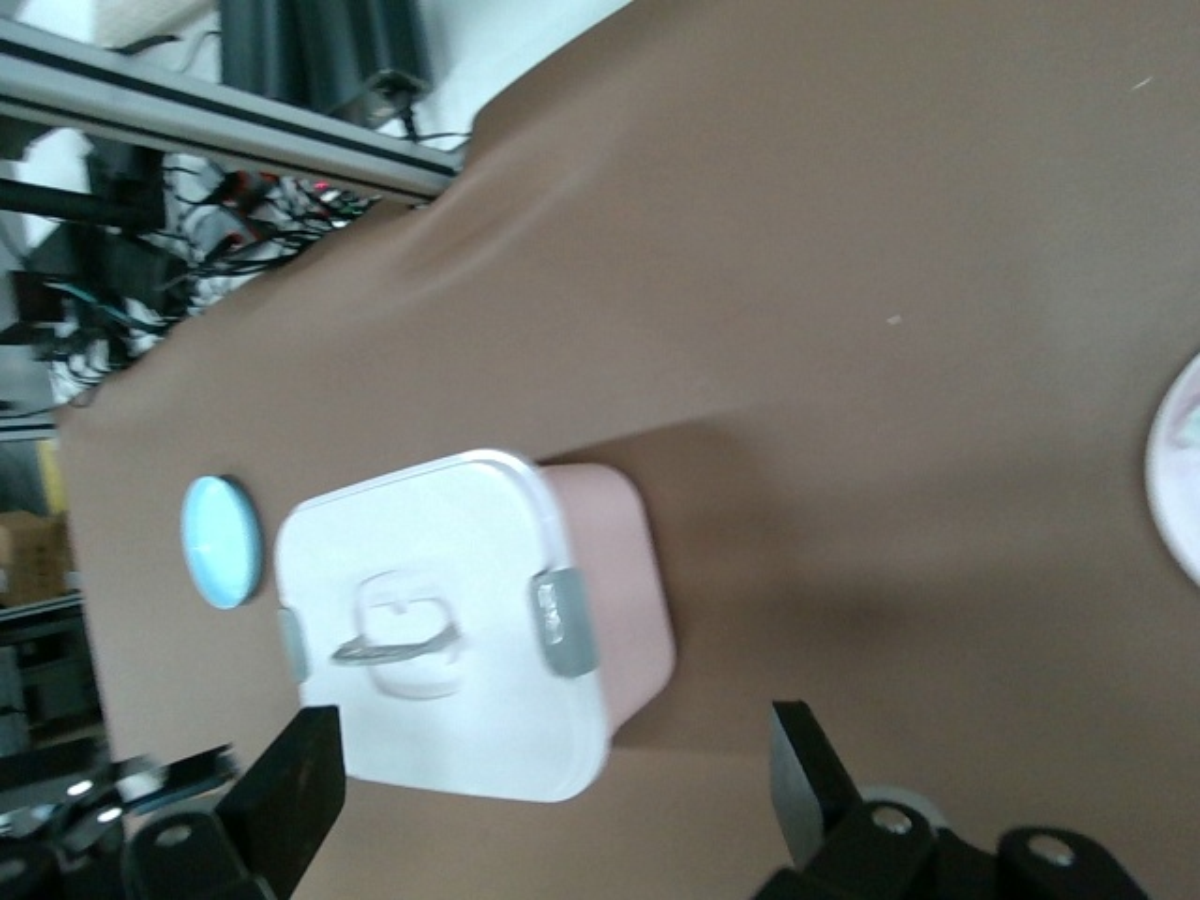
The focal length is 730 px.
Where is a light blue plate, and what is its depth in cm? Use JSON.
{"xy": [218, 524], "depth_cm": 100.1}
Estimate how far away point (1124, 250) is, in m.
0.387
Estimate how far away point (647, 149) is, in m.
0.554
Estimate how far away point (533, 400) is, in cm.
64.6
